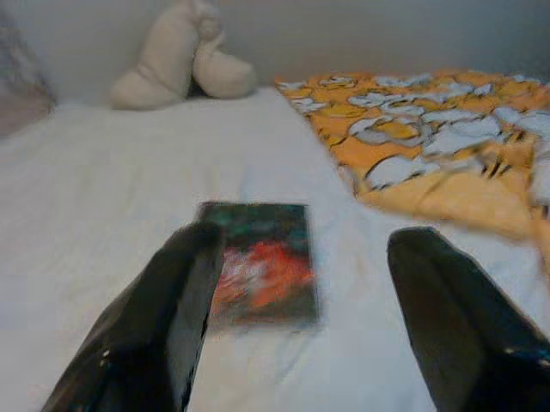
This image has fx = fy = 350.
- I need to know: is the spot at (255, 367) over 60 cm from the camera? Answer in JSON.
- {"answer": false}
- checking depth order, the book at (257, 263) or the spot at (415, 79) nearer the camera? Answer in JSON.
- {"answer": "book at (257, 263)"}
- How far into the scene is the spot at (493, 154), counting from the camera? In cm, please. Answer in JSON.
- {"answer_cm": 49.8}
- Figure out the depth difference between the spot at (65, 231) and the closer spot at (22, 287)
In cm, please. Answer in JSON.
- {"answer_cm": 9.5}
